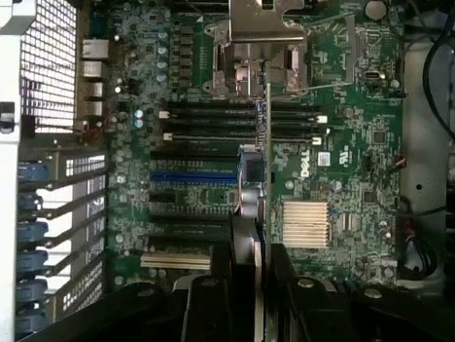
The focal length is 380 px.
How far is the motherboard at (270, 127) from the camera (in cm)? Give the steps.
True span ≈ 28.6 cm
Opposite edges: (104, 127), (401, 127)
Span in pixels = 401 - 104 = 297 px
Depth = focal length × true span / span in pixels = 380 × 28.6 / 297 = 36.6 cm
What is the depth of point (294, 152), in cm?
36.9
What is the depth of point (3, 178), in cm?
22.6
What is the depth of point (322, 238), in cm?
36.2
